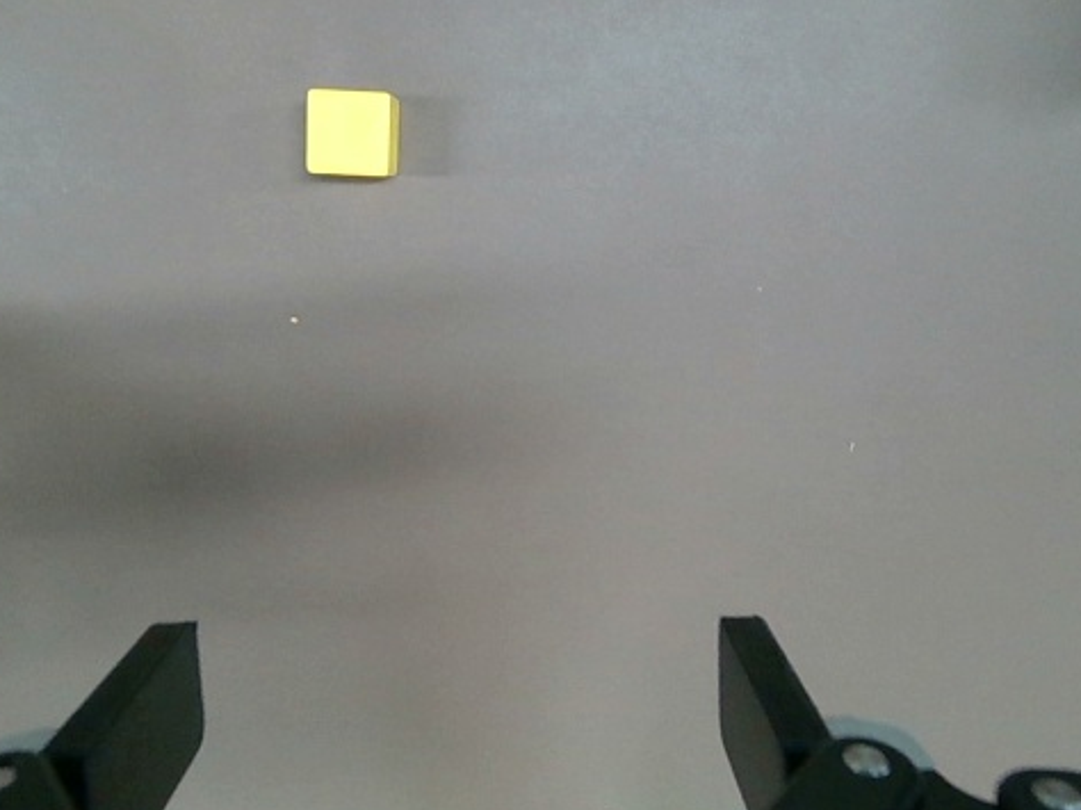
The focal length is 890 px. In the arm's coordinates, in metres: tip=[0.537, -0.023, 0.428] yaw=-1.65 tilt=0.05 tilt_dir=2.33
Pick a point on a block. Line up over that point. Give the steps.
Block: pixel (352, 131)
Spot straight below the gripper: (517, 305)
Offset right in the image ~ -0.095 m
Offset up in the image ~ 0.112 m
Image right, in the arm's axes = (cos(yaw), sin(yaw)) = (cos(-1.65), sin(-1.65)) = (-0.079, -0.997)
Image up, in the arm's axes = (-sin(yaw), cos(yaw)) = (0.997, -0.079)
Move = offset right * image right + offset up * image up = -0.095 * (-0.079, -0.997) + 0.112 * (0.997, -0.079) = (0.119, 0.086) m
New position = tip + move = (0.537, -0.023) + (0.119, 0.086) = (0.656, 0.063) m
Length of the move = sqrt(0.119**2 + 0.086**2) = 0.147 m
Lined up before moving (within 0.02 m)? 0.147 >= 0.02, so no
